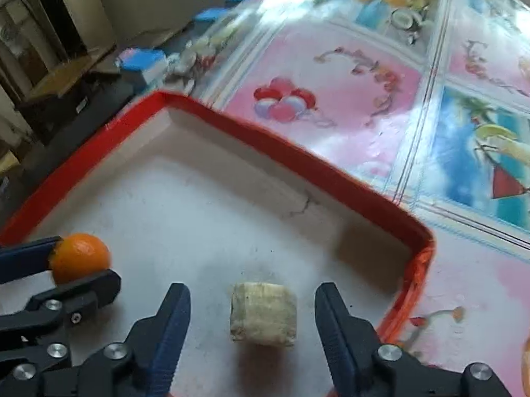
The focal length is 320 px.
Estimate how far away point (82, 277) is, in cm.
13.9
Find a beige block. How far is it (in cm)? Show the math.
Position in the image: (264, 314)
Endpoints: (230, 313), (296, 315)
Size in pixels = √((296 - 230)² + (315 - 313)²) = 66 px
True size ≈ 2.6 cm
Depth = focal length · true size / size in pixels = 320 · 2.6 / 66 = 12.6 cm
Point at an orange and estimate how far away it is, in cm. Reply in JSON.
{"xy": [81, 256], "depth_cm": 14.0}
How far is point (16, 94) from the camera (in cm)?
116.4
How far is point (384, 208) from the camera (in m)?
0.133
